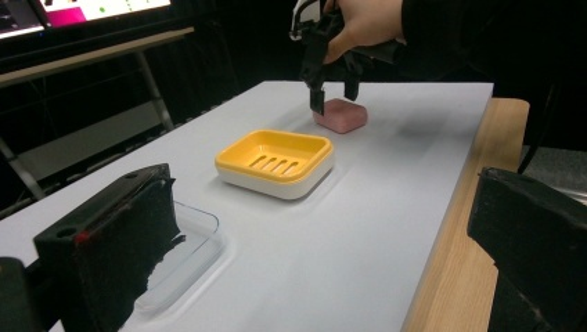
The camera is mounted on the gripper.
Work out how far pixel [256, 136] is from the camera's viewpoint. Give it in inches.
16.3
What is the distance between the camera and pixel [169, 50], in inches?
80.6
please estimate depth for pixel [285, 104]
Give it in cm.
60.5
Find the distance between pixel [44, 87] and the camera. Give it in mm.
1675
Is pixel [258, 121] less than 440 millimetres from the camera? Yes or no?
No.
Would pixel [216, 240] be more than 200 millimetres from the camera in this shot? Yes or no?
Yes.
